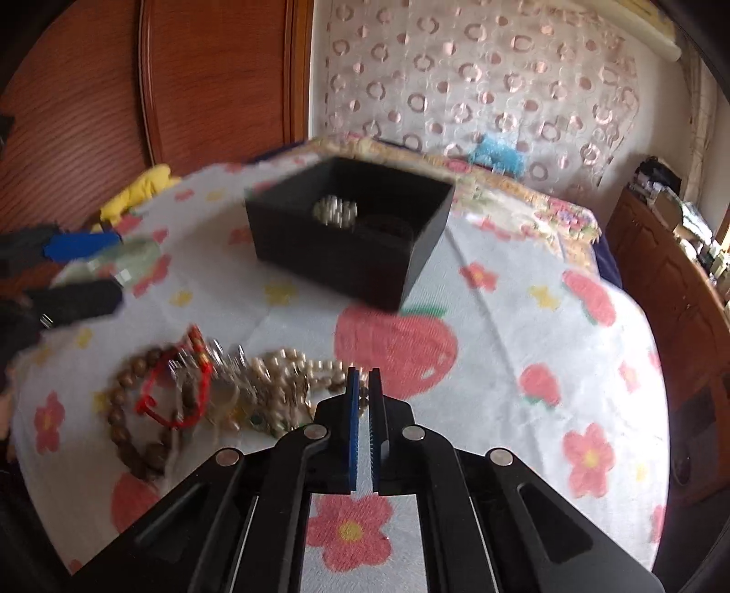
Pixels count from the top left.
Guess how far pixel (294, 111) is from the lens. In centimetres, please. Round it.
112 cm

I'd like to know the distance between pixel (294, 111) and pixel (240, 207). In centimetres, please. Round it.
122 cm

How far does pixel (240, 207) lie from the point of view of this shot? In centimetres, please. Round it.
29 cm

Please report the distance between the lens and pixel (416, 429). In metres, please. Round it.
0.08 m

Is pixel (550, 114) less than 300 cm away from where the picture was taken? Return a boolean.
true

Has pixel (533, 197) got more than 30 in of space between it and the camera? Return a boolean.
true

